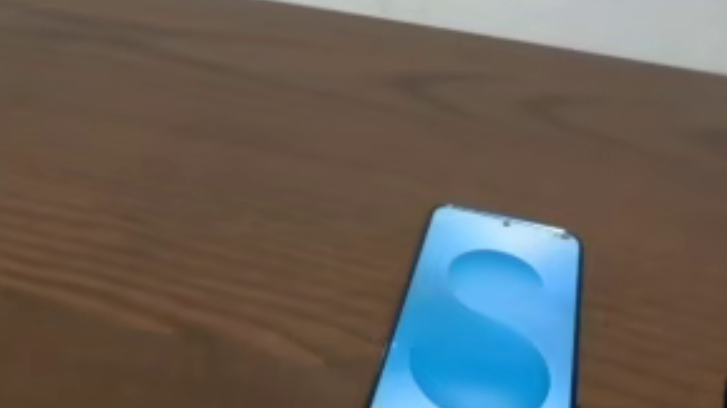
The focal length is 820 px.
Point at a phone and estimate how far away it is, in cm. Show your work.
Location: (474, 391)
Opposite edges: (396, 329), (578, 381)
Size in the image = √((578 - 396)² + (381 - 329)²) = 189 px
Real size ≈ 7.3 cm
Distance from the camera = focal length × real size / size in the image = 820 × 7.3 / 189 = 31.7 cm
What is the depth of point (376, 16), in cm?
61.7
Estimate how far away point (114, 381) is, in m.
0.307
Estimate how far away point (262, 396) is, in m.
0.307
